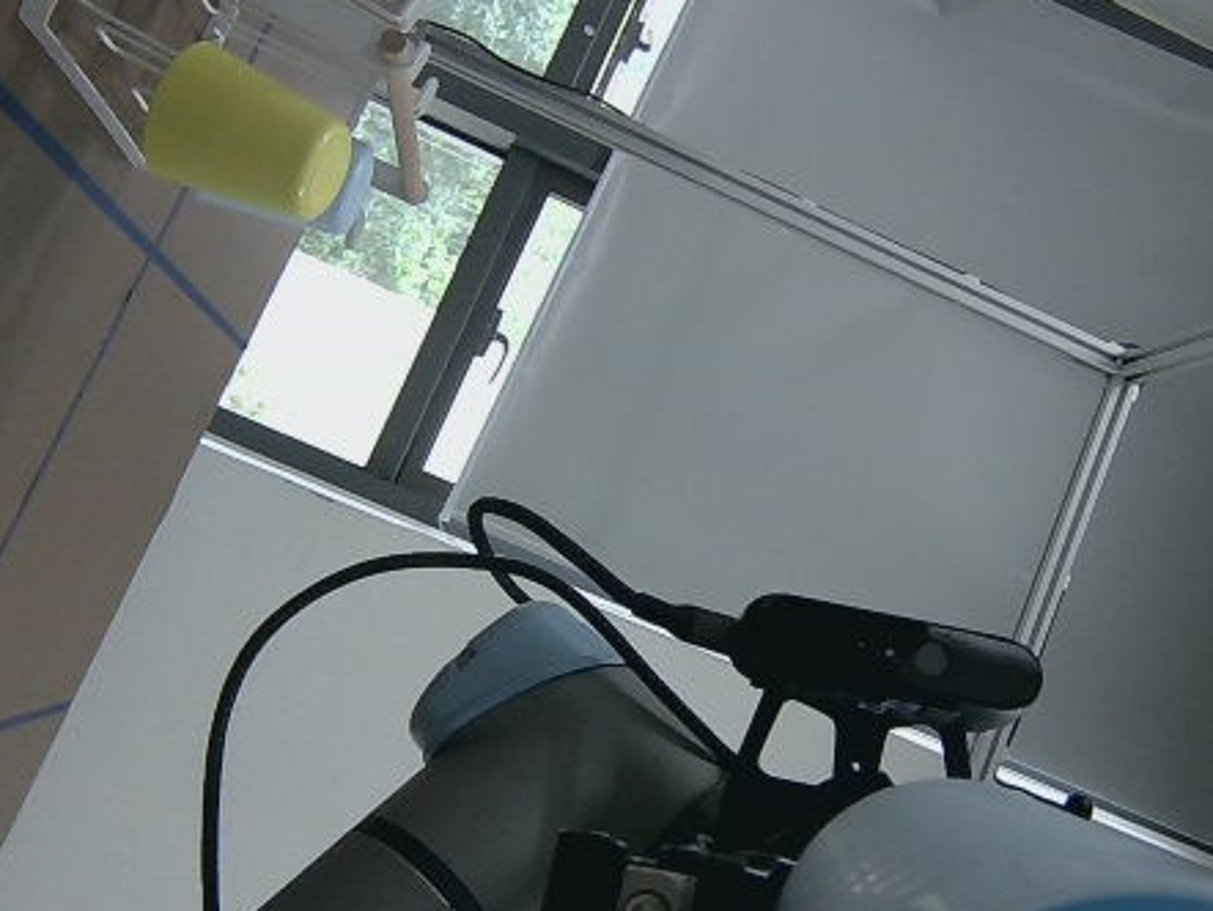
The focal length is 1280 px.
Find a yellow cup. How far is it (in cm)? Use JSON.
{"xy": [231, 133], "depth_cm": 64.8}
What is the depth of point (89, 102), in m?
0.735
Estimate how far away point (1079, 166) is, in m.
2.945
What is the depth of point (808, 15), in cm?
289.0
